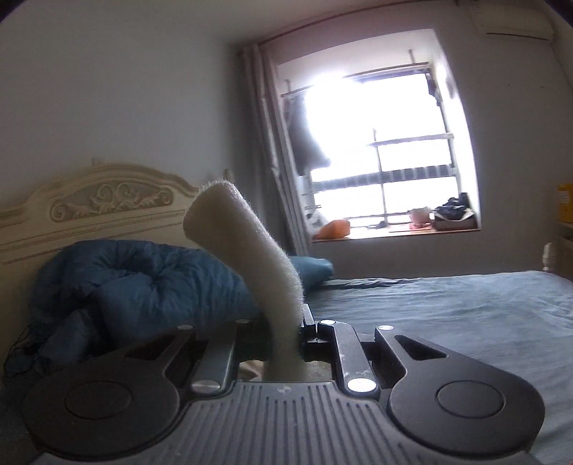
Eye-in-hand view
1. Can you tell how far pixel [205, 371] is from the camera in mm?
62 millimeters
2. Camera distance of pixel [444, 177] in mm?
2097 millimeters
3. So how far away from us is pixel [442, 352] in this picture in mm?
67 millimeters
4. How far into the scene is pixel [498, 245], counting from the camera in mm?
1437 millimeters
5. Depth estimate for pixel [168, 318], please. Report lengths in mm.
781 millimeters
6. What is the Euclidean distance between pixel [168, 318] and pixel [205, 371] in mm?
827 millimeters
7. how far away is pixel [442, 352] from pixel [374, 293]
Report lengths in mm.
1186 millimeters
